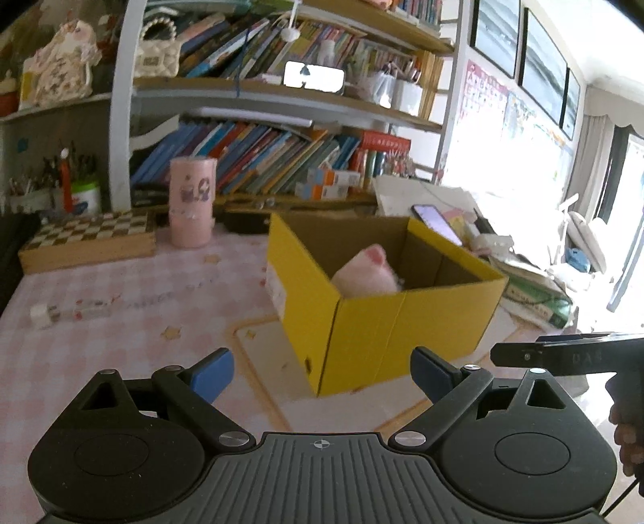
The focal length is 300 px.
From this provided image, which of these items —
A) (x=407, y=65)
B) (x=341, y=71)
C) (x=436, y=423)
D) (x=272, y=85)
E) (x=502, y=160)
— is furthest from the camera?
(x=502, y=160)

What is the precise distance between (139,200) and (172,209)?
165 mm

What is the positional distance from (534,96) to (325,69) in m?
1.91

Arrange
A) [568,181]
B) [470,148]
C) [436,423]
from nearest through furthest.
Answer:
[436,423] < [470,148] < [568,181]

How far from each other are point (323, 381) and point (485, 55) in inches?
70.19

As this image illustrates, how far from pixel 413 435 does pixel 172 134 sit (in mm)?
743

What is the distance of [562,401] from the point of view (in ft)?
0.21

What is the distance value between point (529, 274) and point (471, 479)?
0.65 metres

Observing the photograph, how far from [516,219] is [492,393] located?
6.970 ft

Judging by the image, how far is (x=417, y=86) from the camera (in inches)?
28.96

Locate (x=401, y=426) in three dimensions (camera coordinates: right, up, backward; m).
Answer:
(0.075, -0.145, -0.263)

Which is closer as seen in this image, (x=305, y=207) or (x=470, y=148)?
(x=305, y=207)

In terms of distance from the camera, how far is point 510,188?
1.77 m

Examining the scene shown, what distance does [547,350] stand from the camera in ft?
0.51

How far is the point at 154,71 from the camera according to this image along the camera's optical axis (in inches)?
17.16

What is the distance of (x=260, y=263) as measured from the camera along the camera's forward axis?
1.691 feet

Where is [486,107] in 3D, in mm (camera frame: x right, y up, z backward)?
(913, 962, -1317)

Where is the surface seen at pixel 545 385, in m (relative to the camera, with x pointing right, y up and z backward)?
(0.072, -0.035, -0.074)

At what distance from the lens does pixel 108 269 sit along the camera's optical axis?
41.4cm

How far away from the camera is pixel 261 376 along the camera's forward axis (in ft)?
0.97

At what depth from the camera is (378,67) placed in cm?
66.4

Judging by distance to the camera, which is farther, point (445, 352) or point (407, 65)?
point (407, 65)

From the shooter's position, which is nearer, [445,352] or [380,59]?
[445,352]
